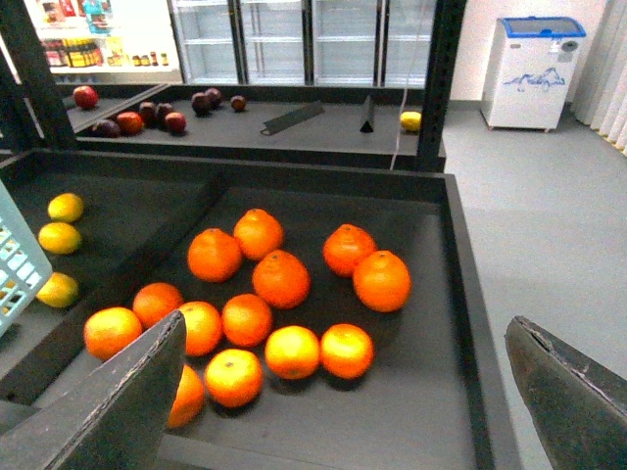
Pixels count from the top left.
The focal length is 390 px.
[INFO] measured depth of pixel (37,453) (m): 0.058
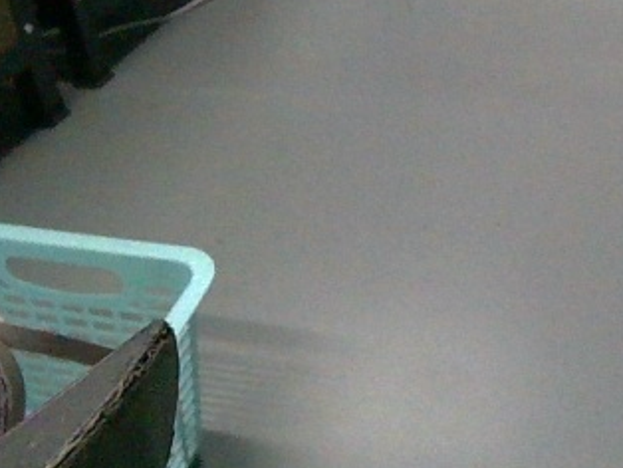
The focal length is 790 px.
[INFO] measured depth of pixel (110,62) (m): 1.389
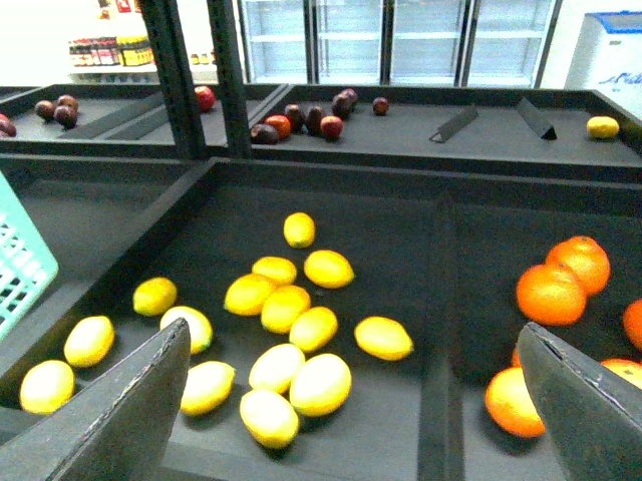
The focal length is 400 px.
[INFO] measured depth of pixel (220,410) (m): 0.505
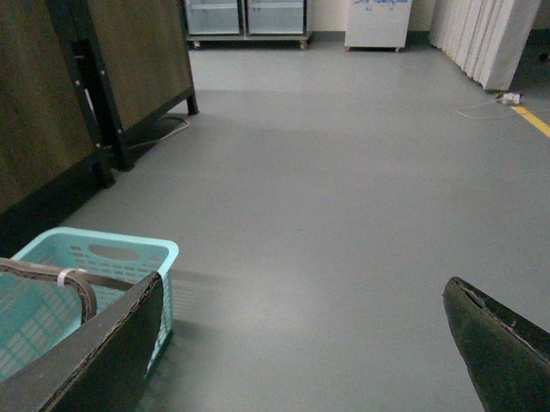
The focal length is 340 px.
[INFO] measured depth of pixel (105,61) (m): 1.084
